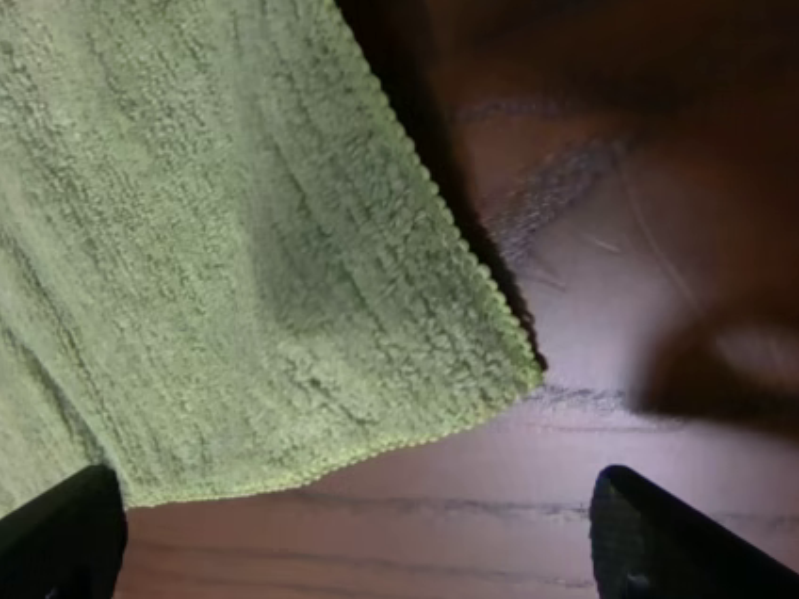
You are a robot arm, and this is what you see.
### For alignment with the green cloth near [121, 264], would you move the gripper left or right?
left

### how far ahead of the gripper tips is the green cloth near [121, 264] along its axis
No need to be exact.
approximately 7 centimetres

